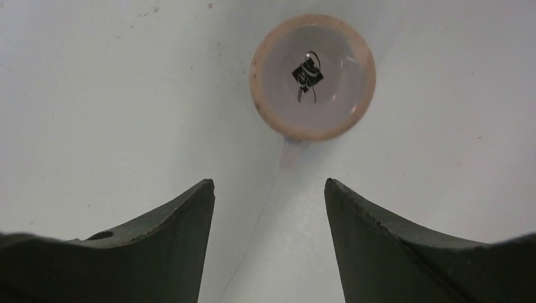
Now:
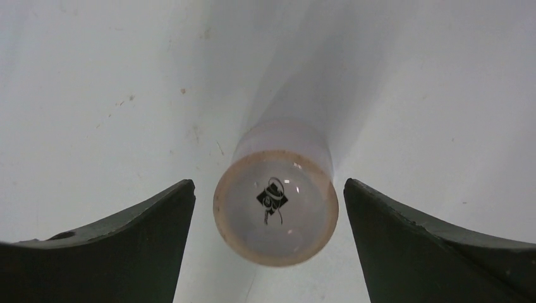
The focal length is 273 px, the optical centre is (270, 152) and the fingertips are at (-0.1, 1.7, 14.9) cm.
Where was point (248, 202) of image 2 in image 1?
[282, 81]
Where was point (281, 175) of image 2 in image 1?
[319, 47]
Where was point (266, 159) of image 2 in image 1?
[307, 25]
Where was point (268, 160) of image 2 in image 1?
[309, 26]
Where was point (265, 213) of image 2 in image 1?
[299, 90]
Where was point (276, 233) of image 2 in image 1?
[309, 112]
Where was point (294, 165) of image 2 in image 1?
[336, 32]
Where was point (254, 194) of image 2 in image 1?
[290, 68]
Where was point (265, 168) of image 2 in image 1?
[305, 37]
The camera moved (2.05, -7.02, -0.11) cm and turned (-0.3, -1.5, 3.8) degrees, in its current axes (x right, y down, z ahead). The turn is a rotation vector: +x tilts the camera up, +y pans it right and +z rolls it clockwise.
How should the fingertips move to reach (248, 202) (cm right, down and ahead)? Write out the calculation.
Same point in image 1: (282, 81)
Lens distortion: small
Without the rotation = (282, 81) rotated by (0.3, 1.5, -3.8) degrees = (284, 79)
Parallax in y = 79 - 202 = -123 px
Pixels from centre = 79 - 152 = -73 px
Depth = (focal length * move down - pixels from centre * move ahead) / parallax = (273 * (-7.02) - (-73) * (-0.11)) / (-123) = (-1916.46 - 8.03) / (-123) = -1924.49 / (-123) = 15.6 cm
Right of the camera = (x - centre x) * depth / focal length = (248 - 270) * 15.6 / 273 = -1.3 cm
Down from the camera = (y - centre y) * depth / focal length = (202 - 152) * 15.6 / 273 = 2.9 cm
From the fingertips = (right, down, depth) - fingertips = (-1.3, 2.9, 15.6) - (-0.1, 1.7, 14.9) = (-1.2, 1.2, 0.7) cm
Between the fingers? maybe
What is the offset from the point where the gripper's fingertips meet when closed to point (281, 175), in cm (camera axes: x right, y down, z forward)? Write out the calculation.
Same point in image 1: (319, 47)
Lens distortion: small
Without the rotation = (319, 47) rotated by (0.3, 1.5, -3.8) degrees = (319, 42)
Parallax in y = 42 - 175 = -133 px
Pixels from centre = 42 - 152 = -110 px
Depth = (focal length * move down - pixels from centre * move ahead) / parallax = (273 * (-7.02) - (-110) * (-0.11)) / (-133) = (-1916.46 - 12.1) / (-133) = -1928.56 / (-133) = 14.5 cm
Right of the camera = (x - centre x) * depth / focal length = (281 - 270) * 14.5 / 273 = 0.6 cm
Down from the camera = (y - centre y) * depth / focal length = (175 - 152) * 14.5 / 273 = 1.2 cm
From the fingertips = (right, down, depth) - fingertips = (0.6, 1.2, 14.5) - (-0.1, 1.7, 14.9) = (0.7, -0.5, -0.4) cm
Between the fingers? yes
